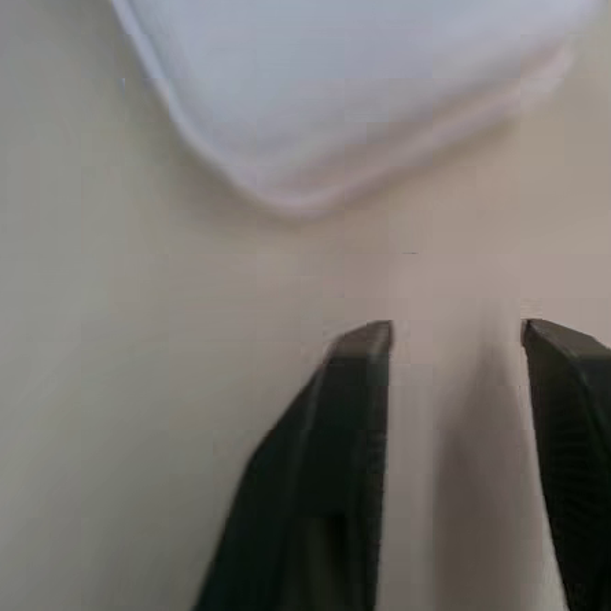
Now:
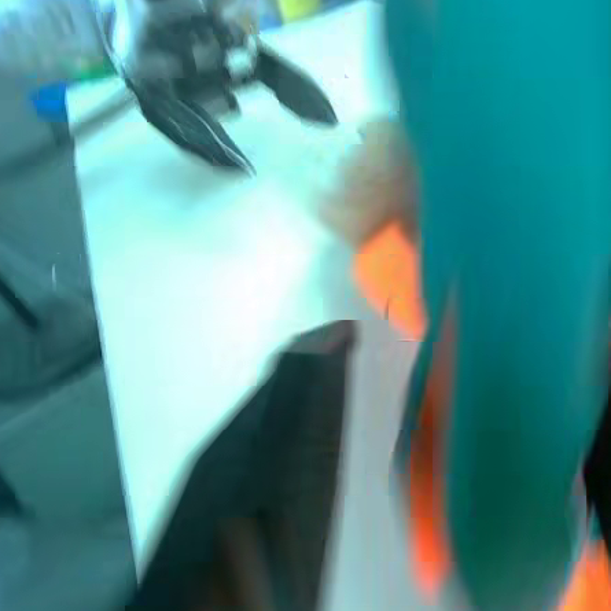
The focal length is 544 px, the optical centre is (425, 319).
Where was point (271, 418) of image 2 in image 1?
on the gripper
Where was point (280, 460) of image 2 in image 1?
on the gripper
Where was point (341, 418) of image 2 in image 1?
on the gripper
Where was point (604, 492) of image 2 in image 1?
on the gripper
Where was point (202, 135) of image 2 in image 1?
out of view
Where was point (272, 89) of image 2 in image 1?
out of view
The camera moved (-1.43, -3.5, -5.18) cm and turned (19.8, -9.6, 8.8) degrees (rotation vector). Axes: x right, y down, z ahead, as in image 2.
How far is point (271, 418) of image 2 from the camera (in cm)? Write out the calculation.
Same point in image 1: it moves with the camera, so can't triangulate
Depth ~ 6.8 cm
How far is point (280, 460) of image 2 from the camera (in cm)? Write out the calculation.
Same point in image 1: it moves with the camera, so can't triangulate
Depth ~ 6.3 cm
